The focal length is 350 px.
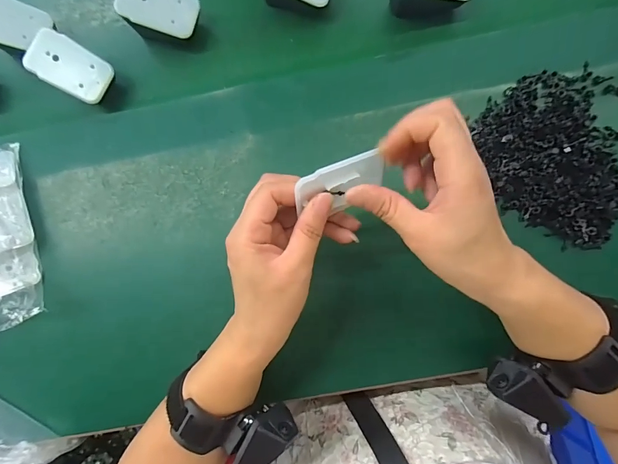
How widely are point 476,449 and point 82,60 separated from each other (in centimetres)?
49.6

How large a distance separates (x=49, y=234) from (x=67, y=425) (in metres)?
0.180

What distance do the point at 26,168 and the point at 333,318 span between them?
0.326 meters

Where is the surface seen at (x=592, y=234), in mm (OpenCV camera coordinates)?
(243, 3, 303)

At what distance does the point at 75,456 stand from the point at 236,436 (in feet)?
1.184

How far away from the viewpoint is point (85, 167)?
0.340 metres

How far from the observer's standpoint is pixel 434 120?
0.677ft

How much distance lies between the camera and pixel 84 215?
13.13 inches

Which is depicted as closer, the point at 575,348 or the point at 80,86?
the point at 575,348

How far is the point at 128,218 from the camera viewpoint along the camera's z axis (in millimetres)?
331

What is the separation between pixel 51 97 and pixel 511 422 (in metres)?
0.557

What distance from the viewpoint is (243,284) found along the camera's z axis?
226mm

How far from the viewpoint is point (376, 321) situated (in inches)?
12.56

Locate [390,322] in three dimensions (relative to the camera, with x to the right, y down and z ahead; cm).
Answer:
(7.5, 8.4, 31.9)

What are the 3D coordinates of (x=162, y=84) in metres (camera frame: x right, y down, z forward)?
(-0.150, -0.148, 0.367)

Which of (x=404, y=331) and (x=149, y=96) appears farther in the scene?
(x=149, y=96)

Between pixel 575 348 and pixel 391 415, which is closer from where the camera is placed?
pixel 575 348

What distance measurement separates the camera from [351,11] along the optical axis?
0.351 m

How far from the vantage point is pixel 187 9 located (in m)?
0.335

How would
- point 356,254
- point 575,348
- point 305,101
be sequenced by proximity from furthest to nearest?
point 305,101 > point 356,254 > point 575,348

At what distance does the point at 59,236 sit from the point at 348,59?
0.330 meters

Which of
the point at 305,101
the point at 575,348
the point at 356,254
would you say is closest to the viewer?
the point at 575,348

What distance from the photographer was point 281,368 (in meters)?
0.296
